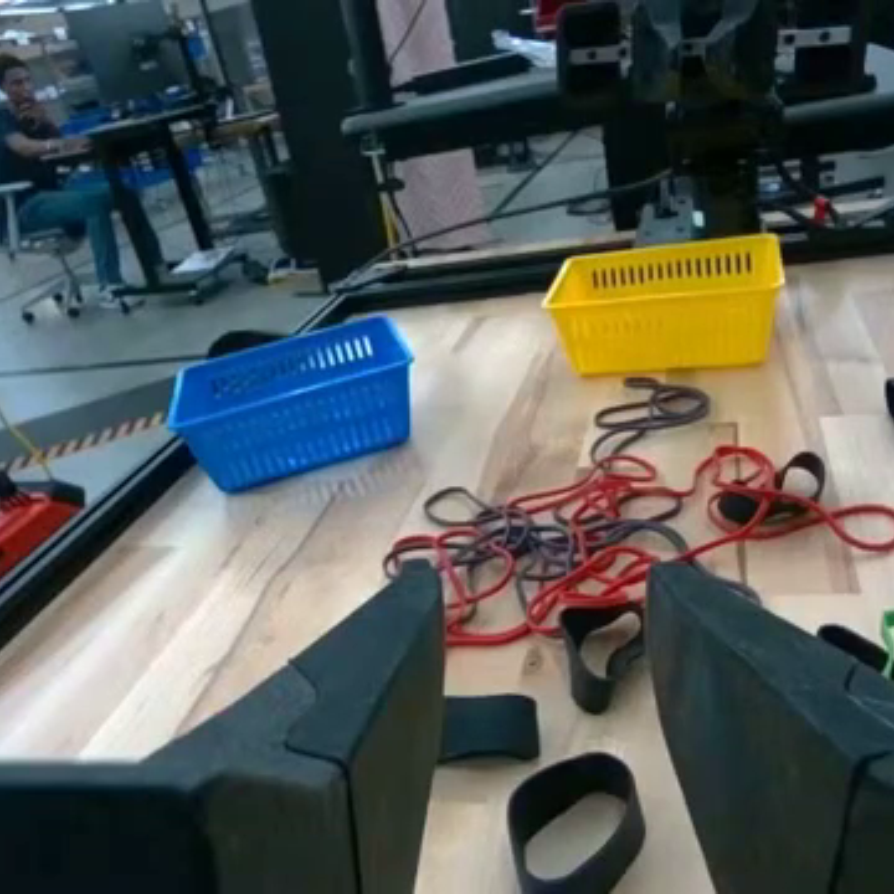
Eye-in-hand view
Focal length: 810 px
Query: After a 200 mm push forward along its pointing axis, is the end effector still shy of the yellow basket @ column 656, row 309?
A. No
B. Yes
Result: B
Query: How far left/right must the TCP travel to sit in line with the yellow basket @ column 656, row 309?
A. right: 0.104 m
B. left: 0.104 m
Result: A
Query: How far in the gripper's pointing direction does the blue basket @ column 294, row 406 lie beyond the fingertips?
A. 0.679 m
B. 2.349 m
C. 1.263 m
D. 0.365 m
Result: D
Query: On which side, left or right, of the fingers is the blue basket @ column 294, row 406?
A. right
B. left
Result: B
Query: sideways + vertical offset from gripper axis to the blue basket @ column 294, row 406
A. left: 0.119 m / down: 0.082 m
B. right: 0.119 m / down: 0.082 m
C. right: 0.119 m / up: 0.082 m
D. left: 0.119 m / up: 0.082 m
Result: A
